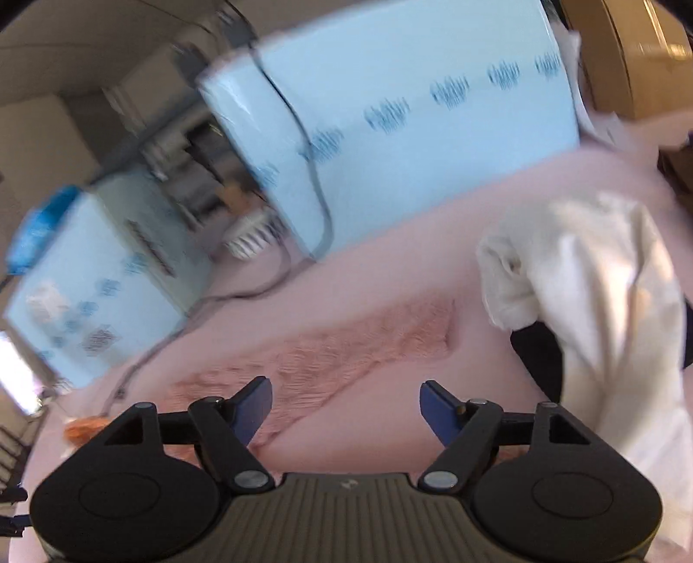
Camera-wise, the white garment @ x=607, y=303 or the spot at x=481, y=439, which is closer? spot at x=481, y=439
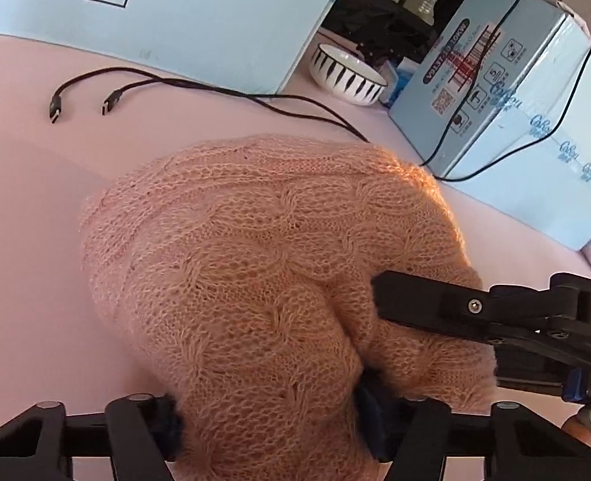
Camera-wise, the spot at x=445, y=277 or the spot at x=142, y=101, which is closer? spot at x=445, y=277
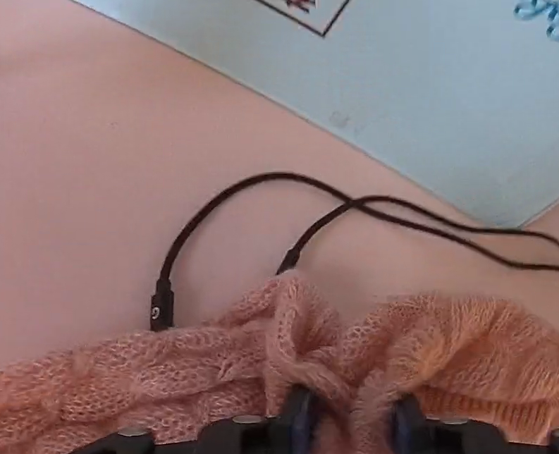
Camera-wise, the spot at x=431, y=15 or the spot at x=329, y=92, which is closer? spot at x=431, y=15
